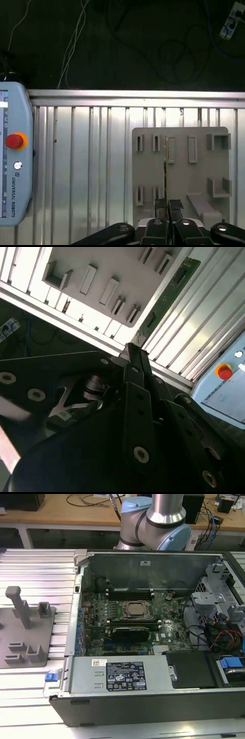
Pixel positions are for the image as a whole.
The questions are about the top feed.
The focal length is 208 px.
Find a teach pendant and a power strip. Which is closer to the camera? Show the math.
Teach pendant: pixel (2, 157), depth ≈ 42.2 cm
Power strip: pixel (230, 21), depth ≈ 128.3 cm
Compare the depths: 42.2 < 128.3
Closer to the camera: teach pendant
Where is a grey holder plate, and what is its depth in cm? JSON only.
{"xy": [197, 168], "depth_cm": 44.5}
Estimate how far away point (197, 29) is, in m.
1.302
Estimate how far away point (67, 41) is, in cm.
130.6
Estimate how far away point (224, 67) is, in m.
1.298
